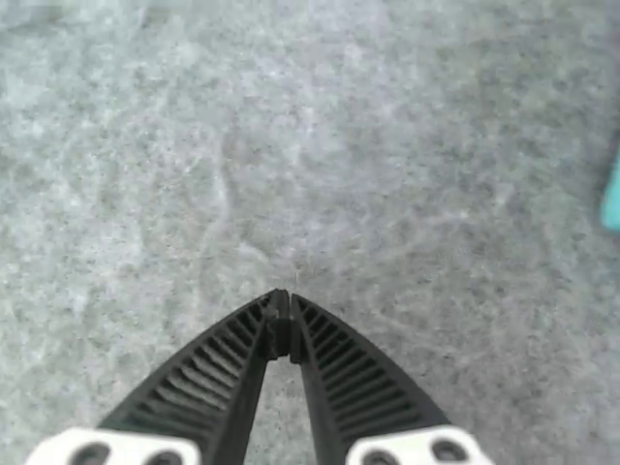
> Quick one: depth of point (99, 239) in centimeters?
about 14.0 cm
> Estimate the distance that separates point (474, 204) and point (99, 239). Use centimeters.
about 11.7 cm
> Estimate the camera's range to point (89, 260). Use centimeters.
about 14.0 cm
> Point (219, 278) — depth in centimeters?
about 13.7 cm
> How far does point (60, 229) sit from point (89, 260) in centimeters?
about 1.4 cm
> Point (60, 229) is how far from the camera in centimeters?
about 14.1 cm
